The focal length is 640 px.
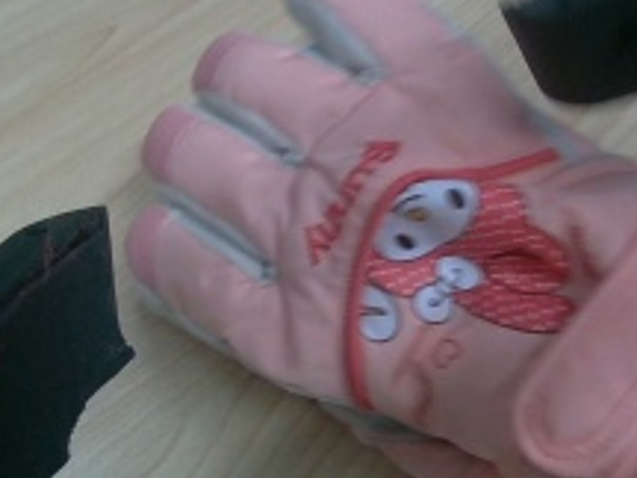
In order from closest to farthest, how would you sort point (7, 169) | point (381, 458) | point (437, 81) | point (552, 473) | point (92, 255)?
point (92, 255) → point (552, 473) → point (437, 81) → point (381, 458) → point (7, 169)

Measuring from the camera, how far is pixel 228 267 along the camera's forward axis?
162mm

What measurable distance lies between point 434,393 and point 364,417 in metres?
0.041

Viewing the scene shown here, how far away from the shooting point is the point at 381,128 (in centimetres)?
15.1

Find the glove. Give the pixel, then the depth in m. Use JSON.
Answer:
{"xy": [393, 311], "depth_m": 0.145}

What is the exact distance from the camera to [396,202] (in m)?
0.144

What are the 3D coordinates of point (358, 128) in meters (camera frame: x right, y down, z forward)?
(0.010, -0.026, 0.153)

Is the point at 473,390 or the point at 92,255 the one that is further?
the point at 473,390

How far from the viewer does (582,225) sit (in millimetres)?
140

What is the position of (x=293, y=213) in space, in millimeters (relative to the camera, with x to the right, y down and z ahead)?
(-6, -6, 153)

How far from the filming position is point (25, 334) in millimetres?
74

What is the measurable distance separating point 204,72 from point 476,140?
0.285 ft

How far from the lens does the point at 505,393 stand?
138 mm

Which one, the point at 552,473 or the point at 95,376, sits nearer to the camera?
the point at 95,376

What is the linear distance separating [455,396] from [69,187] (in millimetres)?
164

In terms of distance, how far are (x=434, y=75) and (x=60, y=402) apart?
0.112 meters

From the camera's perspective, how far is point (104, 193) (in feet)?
0.776

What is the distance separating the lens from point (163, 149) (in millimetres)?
183
